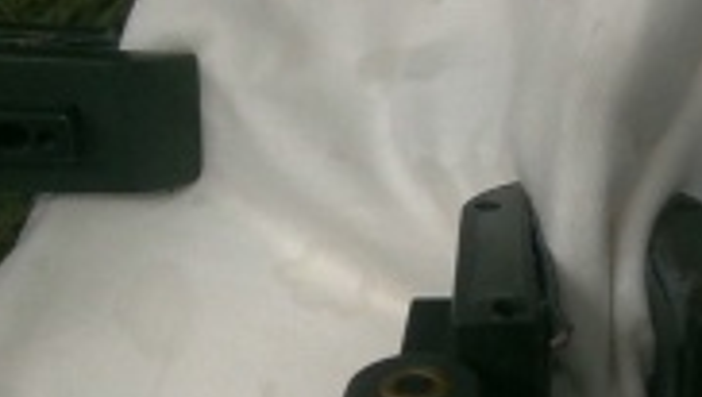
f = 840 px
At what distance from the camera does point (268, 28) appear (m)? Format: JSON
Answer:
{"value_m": 0.140}
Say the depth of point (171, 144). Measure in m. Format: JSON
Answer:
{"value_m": 0.130}
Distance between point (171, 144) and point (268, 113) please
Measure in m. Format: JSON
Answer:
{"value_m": 0.015}
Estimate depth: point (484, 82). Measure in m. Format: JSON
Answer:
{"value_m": 0.109}
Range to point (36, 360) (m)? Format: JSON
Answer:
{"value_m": 0.124}
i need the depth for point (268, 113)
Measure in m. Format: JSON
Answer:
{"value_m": 0.129}
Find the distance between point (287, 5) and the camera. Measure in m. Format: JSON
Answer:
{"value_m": 0.142}
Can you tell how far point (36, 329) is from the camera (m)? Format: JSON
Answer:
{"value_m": 0.127}
